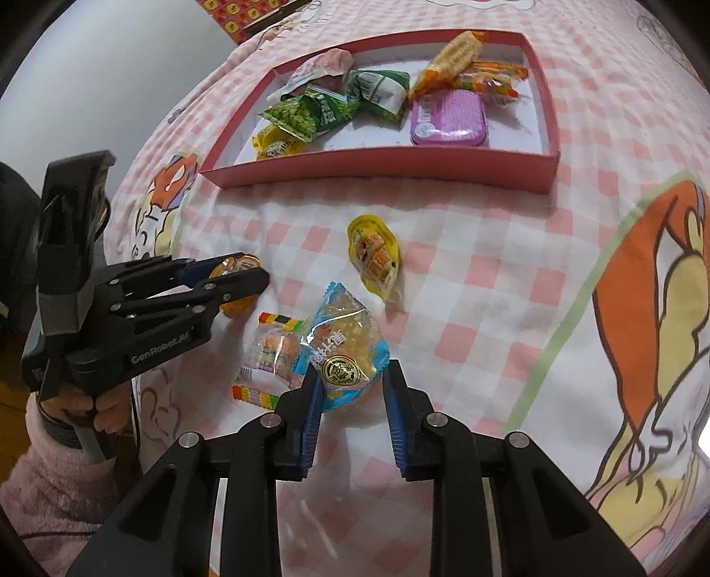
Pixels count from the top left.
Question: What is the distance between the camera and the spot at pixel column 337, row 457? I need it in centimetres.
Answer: 11.8

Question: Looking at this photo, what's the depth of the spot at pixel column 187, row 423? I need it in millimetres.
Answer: 159

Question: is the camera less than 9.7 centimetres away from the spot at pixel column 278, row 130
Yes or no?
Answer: No.

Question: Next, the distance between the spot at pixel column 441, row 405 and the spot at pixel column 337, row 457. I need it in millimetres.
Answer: 57

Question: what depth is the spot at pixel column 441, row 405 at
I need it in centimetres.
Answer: 11.4

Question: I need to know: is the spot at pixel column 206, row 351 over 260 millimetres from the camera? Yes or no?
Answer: No.

